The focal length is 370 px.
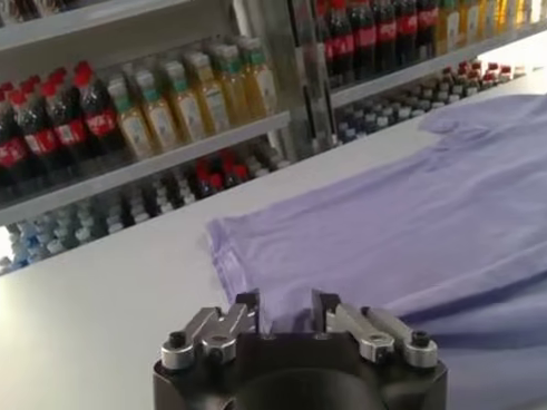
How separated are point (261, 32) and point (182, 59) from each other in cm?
22.4

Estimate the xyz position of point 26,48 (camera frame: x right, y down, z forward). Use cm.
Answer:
(-70.0, -44.2, 102.0)

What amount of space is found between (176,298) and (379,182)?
0.250m

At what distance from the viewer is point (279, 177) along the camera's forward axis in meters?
0.484

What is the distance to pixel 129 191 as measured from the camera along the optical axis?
3.739ft

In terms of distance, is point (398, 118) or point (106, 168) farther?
point (398, 118)

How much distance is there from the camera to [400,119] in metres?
1.174

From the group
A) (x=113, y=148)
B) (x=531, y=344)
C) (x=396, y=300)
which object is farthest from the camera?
(x=113, y=148)

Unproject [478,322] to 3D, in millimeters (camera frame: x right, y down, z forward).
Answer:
(127, 73, 229)

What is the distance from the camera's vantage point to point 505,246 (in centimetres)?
28.8

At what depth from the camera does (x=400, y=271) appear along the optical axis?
292 mm

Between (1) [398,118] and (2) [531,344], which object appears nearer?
(2) [531,344]

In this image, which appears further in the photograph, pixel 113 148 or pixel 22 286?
pixel 113 148

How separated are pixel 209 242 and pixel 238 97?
0.674 metres

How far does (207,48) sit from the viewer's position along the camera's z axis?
102.6 cm

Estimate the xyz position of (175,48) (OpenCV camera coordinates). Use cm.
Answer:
(-30.9, -49.1, 115.2)

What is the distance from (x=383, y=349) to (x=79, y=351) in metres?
0.248

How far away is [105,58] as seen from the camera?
110.2 centimetres

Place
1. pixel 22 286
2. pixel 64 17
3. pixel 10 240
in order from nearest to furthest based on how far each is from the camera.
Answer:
pixel 22 286 → pixel 64 17 → pixel 10 240

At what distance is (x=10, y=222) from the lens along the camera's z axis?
85.9 centimetres

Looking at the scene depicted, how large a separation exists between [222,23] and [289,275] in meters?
1.105

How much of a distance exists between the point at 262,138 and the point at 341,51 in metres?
0.380

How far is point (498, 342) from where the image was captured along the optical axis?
22.2cm
